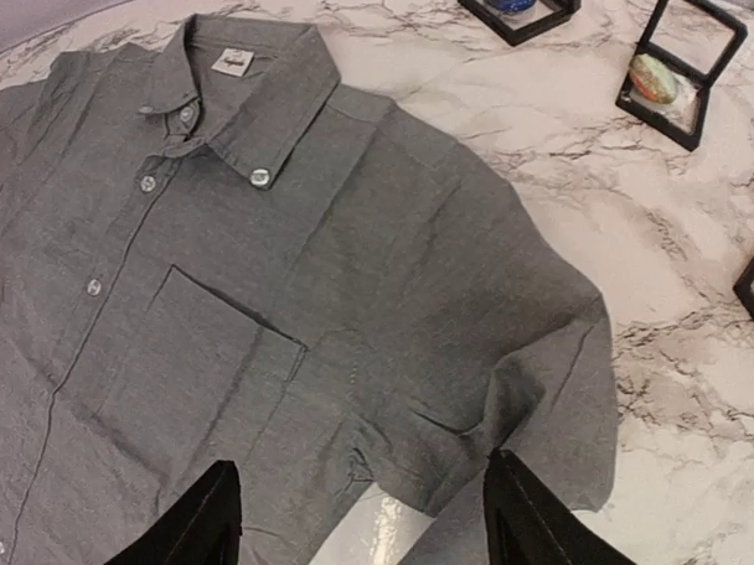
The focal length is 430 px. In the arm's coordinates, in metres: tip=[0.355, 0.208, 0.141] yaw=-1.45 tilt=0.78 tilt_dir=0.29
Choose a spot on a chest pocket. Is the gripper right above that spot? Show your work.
Chest pocket: at (205, 374)
Going straight down, the gripper lands at: (396, 436)
Gap right in the picture ~ -0.114 m
Gap up in the picture ~ 0.034 m
Picture right, in the arm's axes = (cos(yaw), sin(yaw)) = (cos(-1.45), sin(-1.45)) = (0.121, -0.993)
Picture up, in the arm's axes = (-sin(yaw), cos(yaw)) = (0.993, 0.121)
Move = gap right * picture right + gap up * picture up = -0.114 * (0.121, -0.993) + 0.034 * (0.993, 0.121) = (0.020, 0.117) m
Goal = tip + move = (0.355, 0.208) + (0.020, 0.117) = (0.375, 0.325) m
Length of the move = sqrt(0.020**2 + 0.117**2) = 0.119 m
Lined up (within 0.02 m)? 0.119 >= 0.02, so no
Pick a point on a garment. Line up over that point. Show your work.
Garment: at (254, 269)
Going straight down, the gripper lands at: (396, 436)
Gap right in the picture ~ -0.082 m
Gap up in the picture ~ 0.099 m
Picture right, in the arm's axes = (cos(yaw), sin(yaw)) = (cos(-1.45), sin(-1.45)) = (0.121, -0.993)
Picture up, in the arm's axes = (-sin(yaw), cos(yaw)) = (0.993, 0.121)
Move = gap right * picture right + gap up * picture up = -0.082 * (0.121, -0.993) + 0.099 * (0.993, 0.121) = (0.088, 0.093) m
Goal = tip + move = (0.355, 0.208) + (0.088, 0.093) = (0.443, 0.301) m
Length of the move = sqrt(0.088**2 + 0.093**2) = 0.128 m
Lined up before the move (within 0.02 m)? 0.128 >= 0.02, so no
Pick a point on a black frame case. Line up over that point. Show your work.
Black frame case: at (701, 79)
Going straight down, the gripper lands at: (396, 436)
Gap right in the picture ~ 0.256 m
Gap up in the picture ~ 0.226 m
Picture right, in the arm's axes = (cos(yaw), sin(yaw)) = (cos(-1.45), sin(-1.45)) = (0.121, -0.993)
Picture up, in the arm's axes = (-sin(yaw), cos(yaw)) = (0.993, 0.121)
Move = gap right * picture right + gap up * picture up = 0.256 * (0.121, -0.993) + 0.226 * (0.993, 0.121) = (0.255, -0.227) m
Goal = tip + move = (0.355, 0.208) + (0.255, -0.227) = (0.610, -0.019) m
Length of the move = sqrt(0.255**2 + (-0.227)**2) = 0.341 m
Lined up before the move (within 0.02 m)? 0.341 >= 0.02, so no
